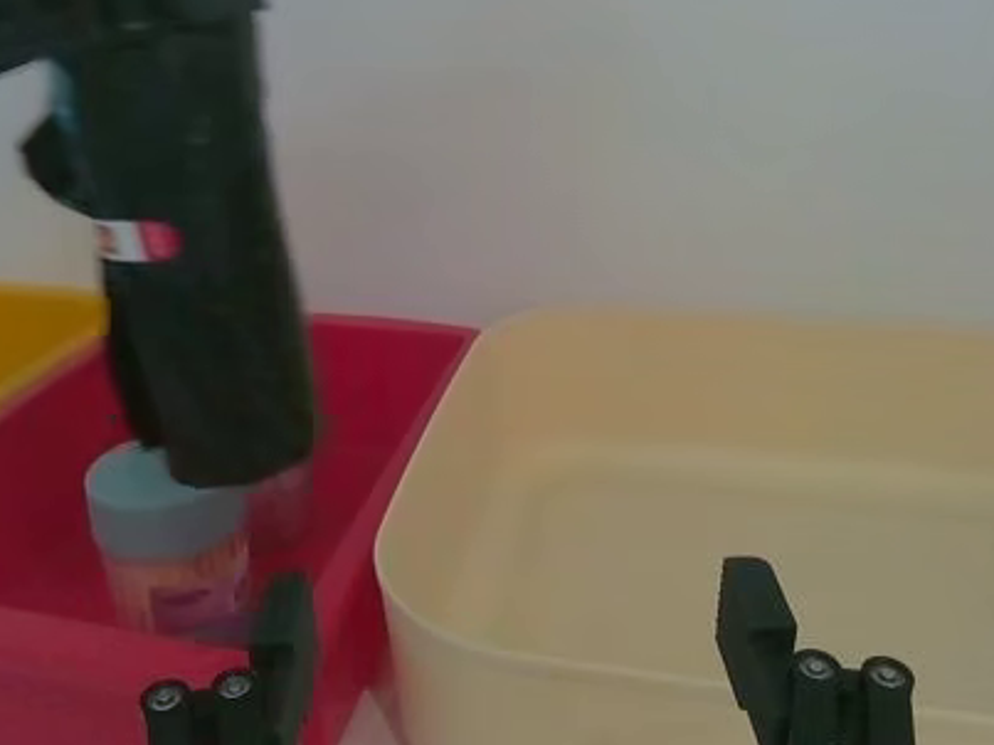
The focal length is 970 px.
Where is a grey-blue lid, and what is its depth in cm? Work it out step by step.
Pixel: (144, 516)
Endpoints: (87, 500), (245, 500)
Span in the image = 245 − 87 = 158 px
True span ≈ 5.1 cm
Depth = focal length × true span / span in the image = 970 × 5.1 / 158 = 31.3 cm
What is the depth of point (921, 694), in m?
0.351
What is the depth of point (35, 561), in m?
0.407
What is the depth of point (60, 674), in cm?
26.7
